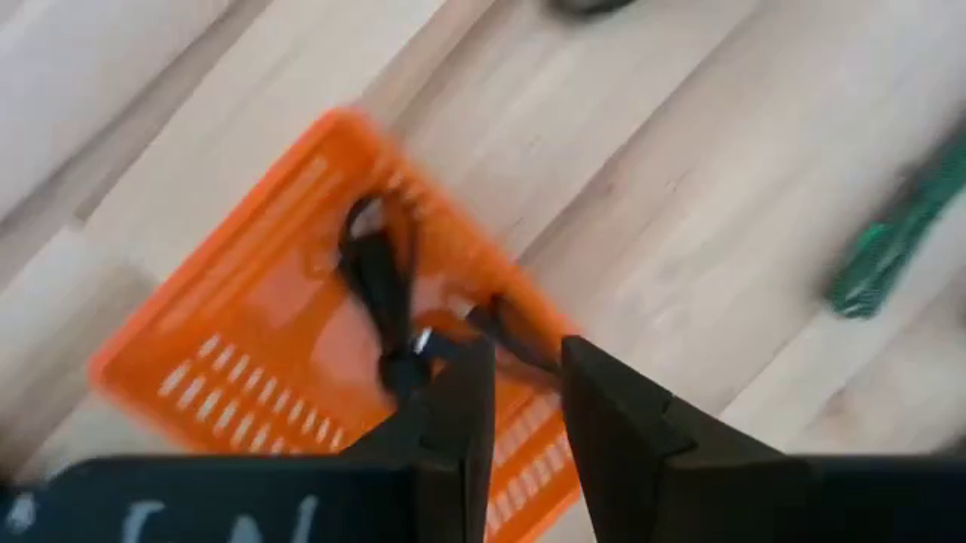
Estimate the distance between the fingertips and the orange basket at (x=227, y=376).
5.2 in.
